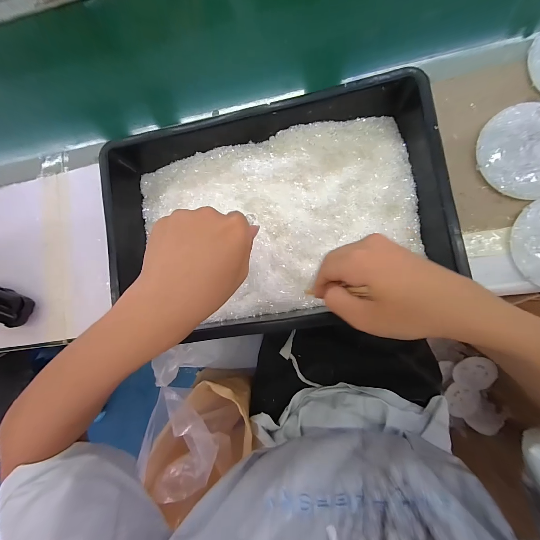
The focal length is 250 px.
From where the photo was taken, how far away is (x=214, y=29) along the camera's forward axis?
700 millimetres

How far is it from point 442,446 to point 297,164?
19.83 inches

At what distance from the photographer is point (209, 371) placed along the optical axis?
3.314 ft

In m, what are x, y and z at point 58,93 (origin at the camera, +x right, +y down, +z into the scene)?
(-0.788, -0.658, 0.938)

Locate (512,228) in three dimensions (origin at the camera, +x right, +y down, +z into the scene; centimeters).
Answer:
(32.5, -5.6, 32.9)

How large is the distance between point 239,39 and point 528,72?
73.5 centimetres

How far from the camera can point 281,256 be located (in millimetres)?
344

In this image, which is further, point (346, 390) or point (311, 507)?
point (346, 390)

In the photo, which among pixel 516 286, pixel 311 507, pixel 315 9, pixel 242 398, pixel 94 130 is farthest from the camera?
pixel 94 130

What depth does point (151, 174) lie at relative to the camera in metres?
0.394

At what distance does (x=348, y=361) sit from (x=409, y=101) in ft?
1.306

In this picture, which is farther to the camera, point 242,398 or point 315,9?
point 315,9

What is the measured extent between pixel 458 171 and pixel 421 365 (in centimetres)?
33.8

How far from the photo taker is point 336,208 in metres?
0.345

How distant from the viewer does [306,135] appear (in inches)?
13.04

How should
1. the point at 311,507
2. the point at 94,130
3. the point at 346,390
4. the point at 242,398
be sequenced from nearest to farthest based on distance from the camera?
the point at 311,507 < the point at 346,390 < the point at 242,398 < the point at 94,130

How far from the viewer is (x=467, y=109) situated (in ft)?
1.164

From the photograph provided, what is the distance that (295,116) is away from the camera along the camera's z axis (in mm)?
323

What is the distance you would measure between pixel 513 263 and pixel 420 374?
0.244m

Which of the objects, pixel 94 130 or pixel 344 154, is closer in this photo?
pixel 344 154

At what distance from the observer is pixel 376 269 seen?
0.200 meters

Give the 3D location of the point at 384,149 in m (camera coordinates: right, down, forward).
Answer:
(0.150, -0.158, 0.325)

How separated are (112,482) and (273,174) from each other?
0.423 metres
